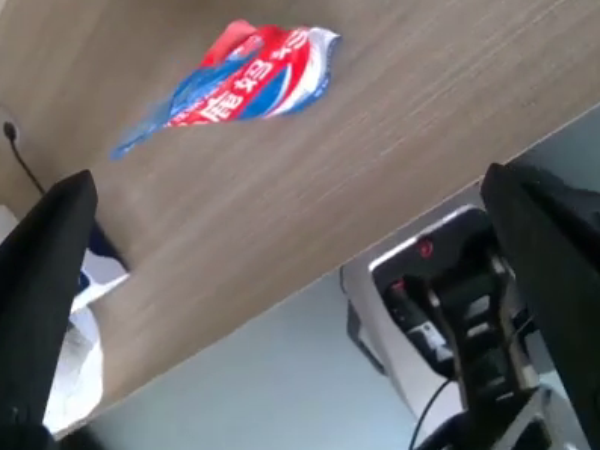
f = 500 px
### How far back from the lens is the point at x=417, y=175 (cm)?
The depth is 44.2 cm.

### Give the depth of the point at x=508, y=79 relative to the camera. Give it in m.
Close to 0.391 m.

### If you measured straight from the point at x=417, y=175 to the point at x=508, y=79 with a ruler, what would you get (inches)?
Just about 4.0 in.

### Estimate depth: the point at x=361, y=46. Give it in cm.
Depth: 41.8 cm.

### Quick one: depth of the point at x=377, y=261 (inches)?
43.3 in from the camera.

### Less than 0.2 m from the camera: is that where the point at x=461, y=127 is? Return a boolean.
false

